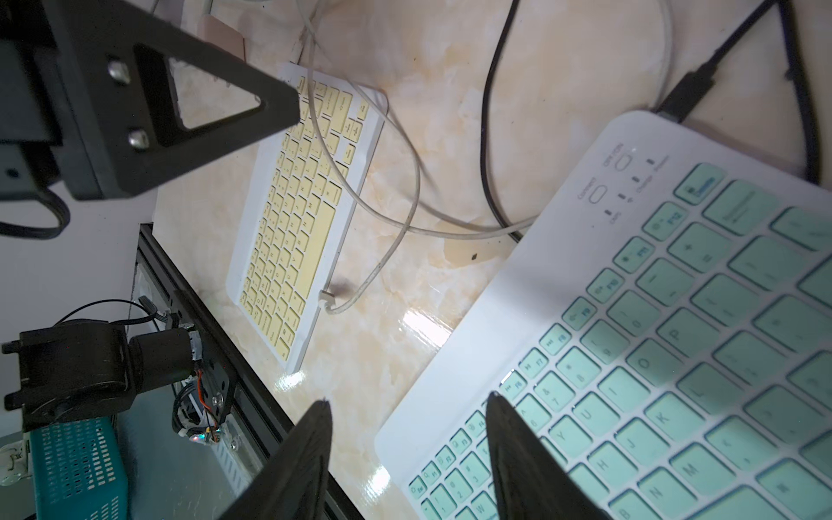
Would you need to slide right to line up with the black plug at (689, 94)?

Yes

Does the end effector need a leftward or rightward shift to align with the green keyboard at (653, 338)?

Right

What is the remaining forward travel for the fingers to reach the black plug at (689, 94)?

72 millimetres

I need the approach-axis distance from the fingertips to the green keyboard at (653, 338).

36 millimetres

